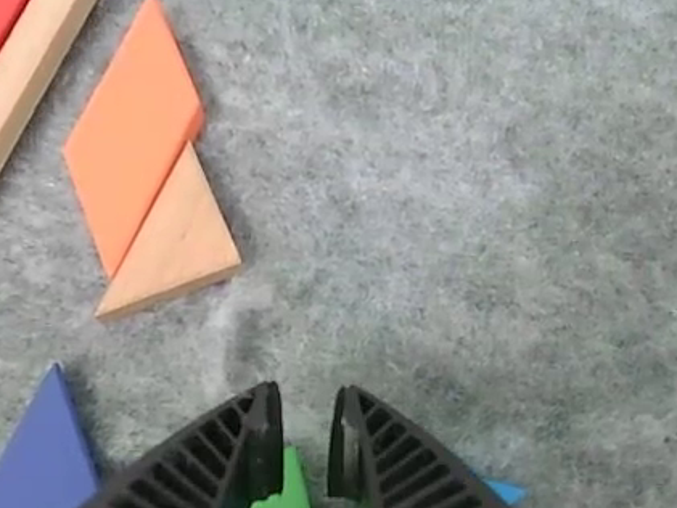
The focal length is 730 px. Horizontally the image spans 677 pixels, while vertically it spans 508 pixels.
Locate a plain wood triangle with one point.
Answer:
(180, 251)

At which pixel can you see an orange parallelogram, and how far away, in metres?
(137, 131), 0.182 metres

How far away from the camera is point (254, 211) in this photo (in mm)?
186

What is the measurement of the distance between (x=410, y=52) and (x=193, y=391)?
10.9cm

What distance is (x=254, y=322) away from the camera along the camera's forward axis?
0.177m

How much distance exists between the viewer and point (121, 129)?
0.182m

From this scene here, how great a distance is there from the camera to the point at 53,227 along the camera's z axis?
0.592ft

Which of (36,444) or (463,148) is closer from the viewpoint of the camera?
(36,444)

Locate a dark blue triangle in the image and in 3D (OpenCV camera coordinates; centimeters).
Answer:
(23, 494), at (-6.7, 5.1, 15.2)

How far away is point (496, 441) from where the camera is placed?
173 millimetres

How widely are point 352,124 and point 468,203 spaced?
0.037 meters

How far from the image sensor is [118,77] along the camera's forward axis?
186 mm

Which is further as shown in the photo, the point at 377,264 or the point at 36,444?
the point at 377,264

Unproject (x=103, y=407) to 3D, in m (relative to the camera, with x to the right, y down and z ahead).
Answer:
(-0.055, 0.036, 0.168)

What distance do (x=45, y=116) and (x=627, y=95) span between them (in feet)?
0.513

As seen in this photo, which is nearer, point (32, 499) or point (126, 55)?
point (32, 499)

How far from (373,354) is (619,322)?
0.062m

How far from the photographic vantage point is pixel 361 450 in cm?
11.5

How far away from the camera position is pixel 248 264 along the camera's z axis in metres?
0.182

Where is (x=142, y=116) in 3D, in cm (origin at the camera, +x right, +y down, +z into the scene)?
(-4.9, -3.4, 18.3)
